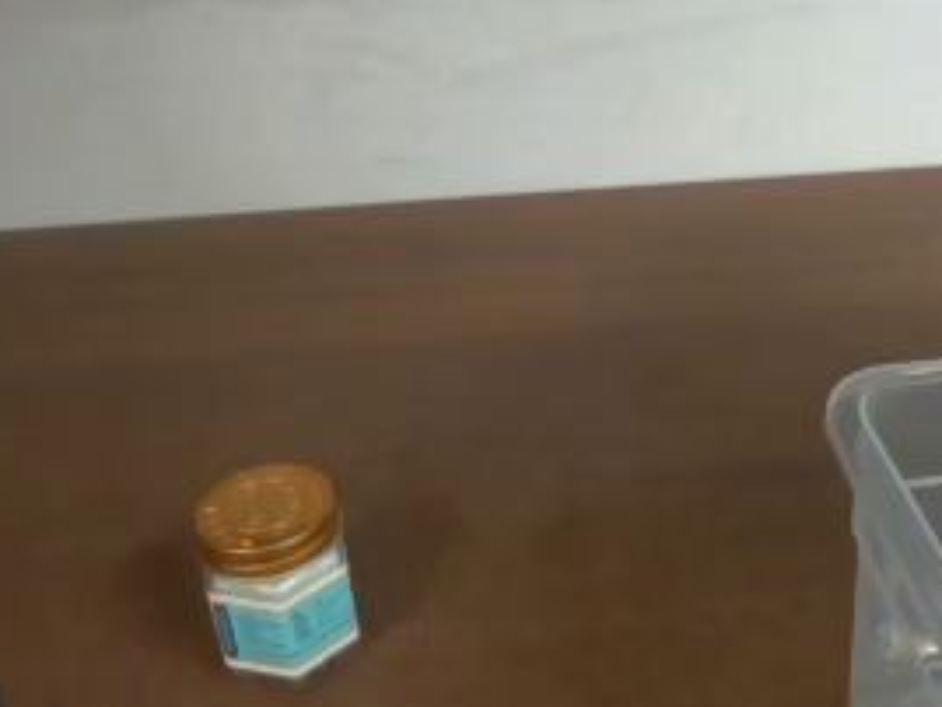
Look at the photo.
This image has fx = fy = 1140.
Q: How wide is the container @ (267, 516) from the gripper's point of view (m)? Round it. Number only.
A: 0.04
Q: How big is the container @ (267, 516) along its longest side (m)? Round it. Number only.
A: 0.06
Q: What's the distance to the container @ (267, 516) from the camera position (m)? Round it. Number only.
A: 0.31
